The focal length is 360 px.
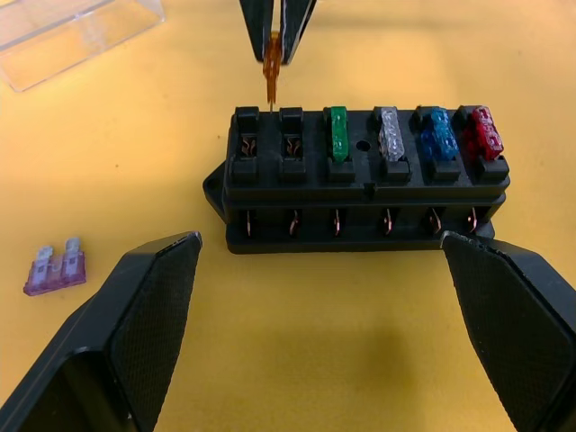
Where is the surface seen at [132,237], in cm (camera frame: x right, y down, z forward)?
(-5.7, 0.9, 13.1)

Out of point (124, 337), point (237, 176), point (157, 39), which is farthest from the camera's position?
point (157, 39)

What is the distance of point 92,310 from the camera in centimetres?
6.2

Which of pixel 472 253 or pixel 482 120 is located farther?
pixel 482 120

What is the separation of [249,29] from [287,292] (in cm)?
8.3

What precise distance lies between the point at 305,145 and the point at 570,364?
8.7 cm

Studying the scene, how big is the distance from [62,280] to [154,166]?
56mm

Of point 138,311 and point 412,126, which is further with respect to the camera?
point 412,126

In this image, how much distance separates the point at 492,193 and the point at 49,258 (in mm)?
152

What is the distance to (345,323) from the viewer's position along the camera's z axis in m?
0.113

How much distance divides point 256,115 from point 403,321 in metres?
0.083

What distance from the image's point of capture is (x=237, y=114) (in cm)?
12.1

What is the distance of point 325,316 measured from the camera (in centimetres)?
11.4

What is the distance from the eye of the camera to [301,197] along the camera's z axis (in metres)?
0.112

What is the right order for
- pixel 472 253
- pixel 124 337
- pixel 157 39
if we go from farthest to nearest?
pixel 157 39, pixel 472 253, pixel 124 337

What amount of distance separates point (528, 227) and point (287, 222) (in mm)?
90

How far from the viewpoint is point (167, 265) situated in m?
0.078

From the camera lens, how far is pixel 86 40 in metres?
0.194

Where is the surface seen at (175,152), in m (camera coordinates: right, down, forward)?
(-0.048, -0.026, 0.154)

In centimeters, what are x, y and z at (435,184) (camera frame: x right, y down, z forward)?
(4.6, -0.9, 10.9)

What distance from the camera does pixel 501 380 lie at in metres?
0.072

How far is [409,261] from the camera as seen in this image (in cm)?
12.4

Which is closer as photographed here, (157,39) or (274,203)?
(274,203)
